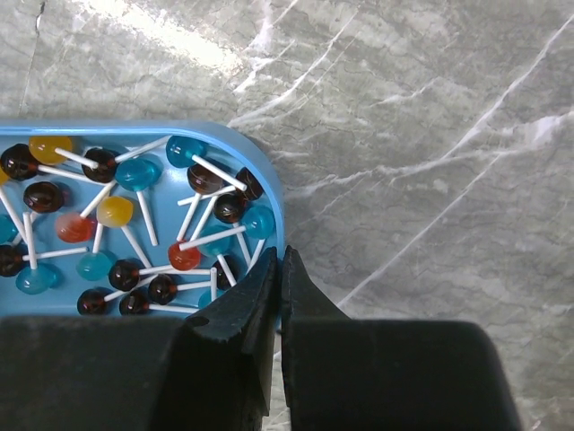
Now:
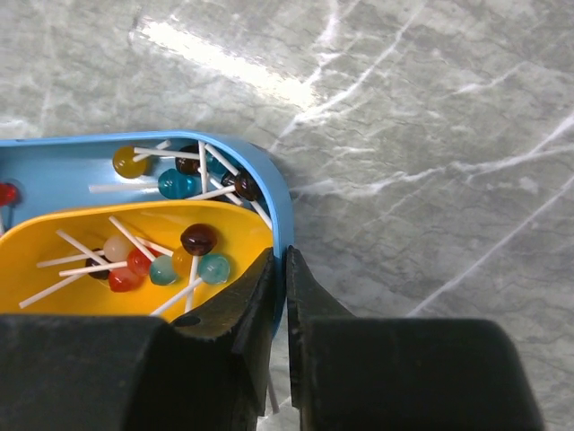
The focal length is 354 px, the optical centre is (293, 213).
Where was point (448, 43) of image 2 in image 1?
[375, 55]
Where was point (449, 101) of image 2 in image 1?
[376, 109]
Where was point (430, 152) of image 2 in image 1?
[358, 156]
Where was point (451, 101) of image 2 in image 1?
[377, 110]
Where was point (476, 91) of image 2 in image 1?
[399, 101]
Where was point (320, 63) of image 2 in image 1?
[254, 67]
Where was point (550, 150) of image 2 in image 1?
[457, 156]
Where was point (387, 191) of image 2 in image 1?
[320, 193]
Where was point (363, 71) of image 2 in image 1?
[297, 77]
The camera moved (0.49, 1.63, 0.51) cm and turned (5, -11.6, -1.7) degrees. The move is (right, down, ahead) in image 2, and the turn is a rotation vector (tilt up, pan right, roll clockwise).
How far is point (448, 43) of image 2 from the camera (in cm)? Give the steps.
Match in image 1: (375, 55)
Lens distortion: small
Without the rotation = (375, 55) rotated by (-5, 11.6, 1.7) degrees = (455, 85)
Disparity in y = 85 - 43 = 42 px
Pixels from centre = 85 - 213 = -128 px
Depth = (focal length × move down - pixels from centre × move ahead) / disparity = (354 × 1.63 - (-128) × 0.51) / 42 = (577.02 - (-65.28)) / 42 = 642.3 / 42 = 15.3 cm
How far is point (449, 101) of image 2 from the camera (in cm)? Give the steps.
Match in image 1: (376, 109)
Lens distortion: small
Without the rotation = (376, 109) rotated by (-5, 11.6, 1.7) degrees = (457, 139)
Disparity in y = 139 - 101 = 38 px
Pixels from centre = 139 - 213 = -74 px
Depth = (focal length × move down - pixels from centre × move ahead) / disparity = (354 × 1.63 - (-74) × 0.51) / 38 = (577.02 - (-37.74)) / 38 = 614.76 / 38 = 16.2 cm
